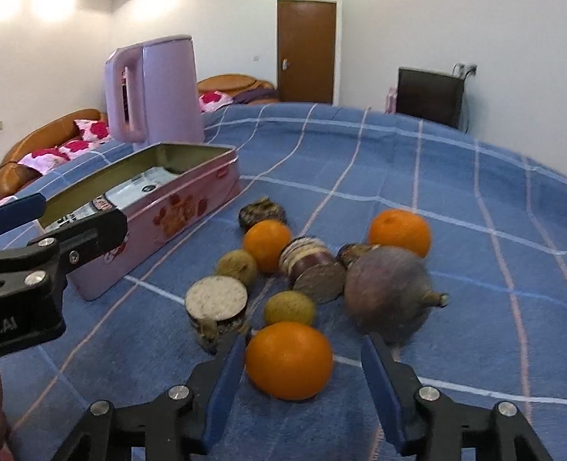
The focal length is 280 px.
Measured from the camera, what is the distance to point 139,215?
0.632 ft

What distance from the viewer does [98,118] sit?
276.7cm

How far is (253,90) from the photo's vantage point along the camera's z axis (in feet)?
10.779

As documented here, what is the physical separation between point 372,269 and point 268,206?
0.390 ft

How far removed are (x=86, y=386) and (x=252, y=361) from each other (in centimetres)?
10.4

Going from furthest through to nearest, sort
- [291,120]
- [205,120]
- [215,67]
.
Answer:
[215,67], [205,120], [291,120]

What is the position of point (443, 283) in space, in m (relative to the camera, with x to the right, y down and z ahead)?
(0.113, 0.035, 0.172)

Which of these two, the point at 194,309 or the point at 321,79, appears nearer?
the point at 194,309

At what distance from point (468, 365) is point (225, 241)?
0.191 metres

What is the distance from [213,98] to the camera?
314.7 centimetres

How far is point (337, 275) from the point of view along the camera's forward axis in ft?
0.508

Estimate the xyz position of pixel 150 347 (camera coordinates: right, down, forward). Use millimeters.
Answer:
(-77, 63, 136)

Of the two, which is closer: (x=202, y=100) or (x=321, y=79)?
(x=202, y=100)

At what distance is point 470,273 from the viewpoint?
179 millimetres

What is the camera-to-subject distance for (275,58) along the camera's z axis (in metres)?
3.609

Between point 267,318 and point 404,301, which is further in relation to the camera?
point 267,318

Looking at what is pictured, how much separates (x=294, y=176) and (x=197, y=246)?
15.6 centimetres

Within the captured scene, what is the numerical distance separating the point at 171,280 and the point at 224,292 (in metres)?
0.066

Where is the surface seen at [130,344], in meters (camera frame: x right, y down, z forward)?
(-0.092, 0.063, 0.137)

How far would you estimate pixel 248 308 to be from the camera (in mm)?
161

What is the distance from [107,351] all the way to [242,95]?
142.06 inches

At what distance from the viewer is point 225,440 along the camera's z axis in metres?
0.094

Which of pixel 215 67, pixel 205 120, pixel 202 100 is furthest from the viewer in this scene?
pixel 215 67
